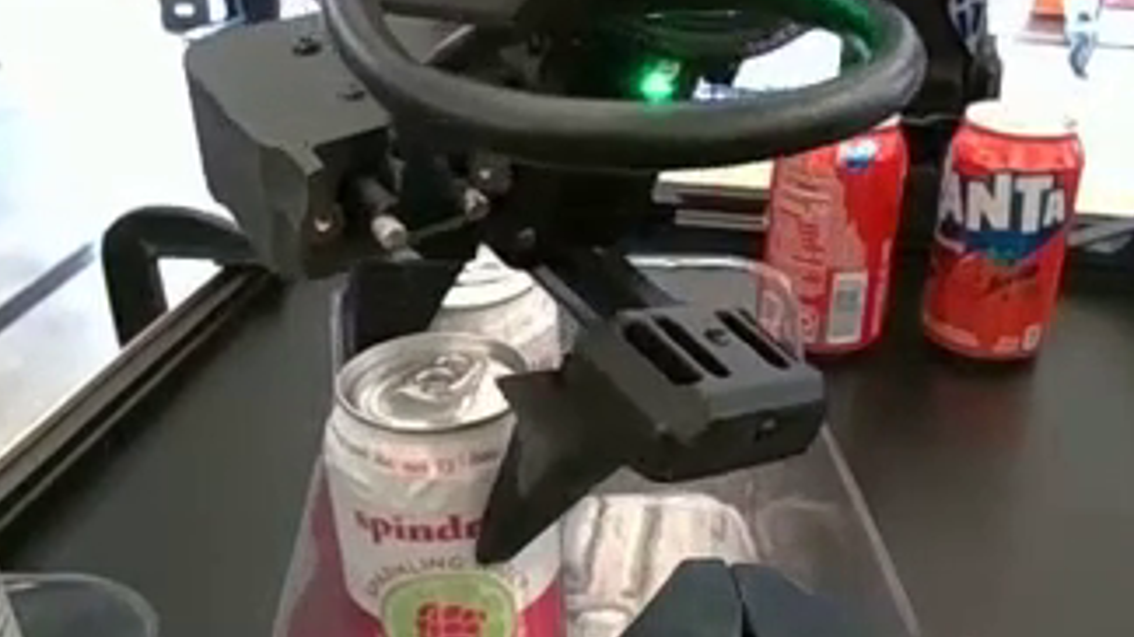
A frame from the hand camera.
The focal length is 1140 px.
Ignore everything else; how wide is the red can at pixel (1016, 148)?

Probably around 6.3 cm.

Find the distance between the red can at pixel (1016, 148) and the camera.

It's 54.0 cm away.

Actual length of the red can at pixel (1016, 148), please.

12.5 cm or so.

